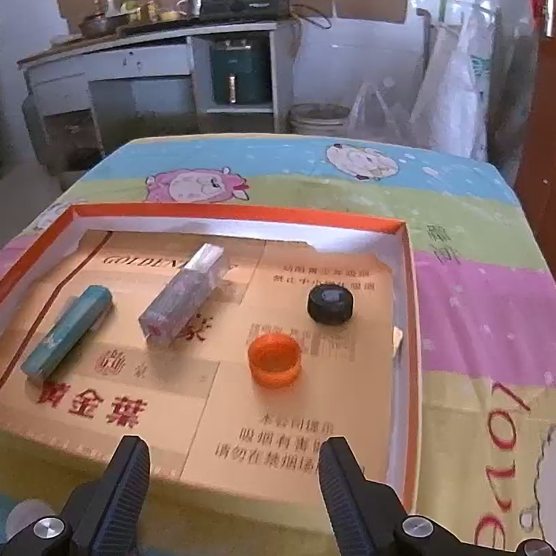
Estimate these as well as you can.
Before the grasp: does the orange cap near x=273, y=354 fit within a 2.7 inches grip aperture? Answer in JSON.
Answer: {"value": true}
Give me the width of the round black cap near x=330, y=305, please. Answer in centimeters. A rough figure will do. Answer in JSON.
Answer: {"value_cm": 3}
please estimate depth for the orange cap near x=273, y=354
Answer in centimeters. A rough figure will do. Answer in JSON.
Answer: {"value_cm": 24}
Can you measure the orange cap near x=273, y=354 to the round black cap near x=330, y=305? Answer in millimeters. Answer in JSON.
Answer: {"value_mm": 53}
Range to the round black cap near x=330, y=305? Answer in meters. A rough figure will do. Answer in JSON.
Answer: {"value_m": 0.26}
